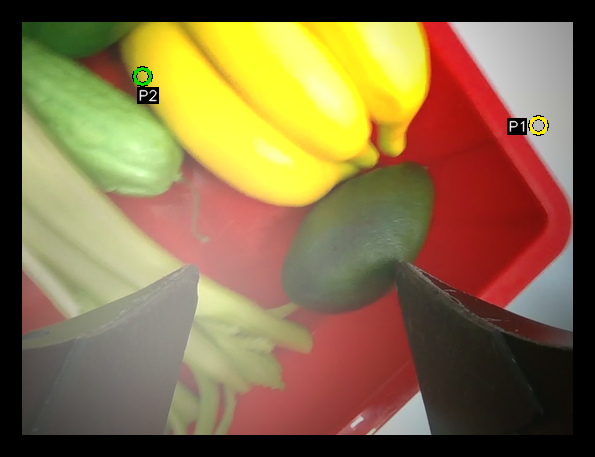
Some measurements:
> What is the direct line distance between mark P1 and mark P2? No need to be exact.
250 millimetres
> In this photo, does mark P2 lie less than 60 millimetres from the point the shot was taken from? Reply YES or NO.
NO
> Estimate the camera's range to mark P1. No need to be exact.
233 millimetres
